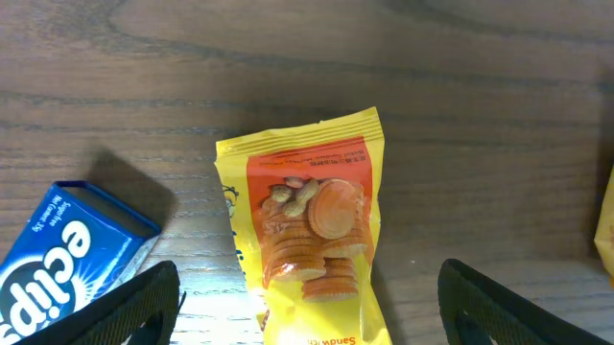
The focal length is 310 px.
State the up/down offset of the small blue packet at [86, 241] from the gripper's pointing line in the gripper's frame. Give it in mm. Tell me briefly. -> Should be 3 mm up.
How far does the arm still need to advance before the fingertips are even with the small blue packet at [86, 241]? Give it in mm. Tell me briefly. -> Something like 17 mm.
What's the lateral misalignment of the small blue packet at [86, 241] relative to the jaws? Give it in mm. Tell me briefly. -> Maybe 77 mm to the left.
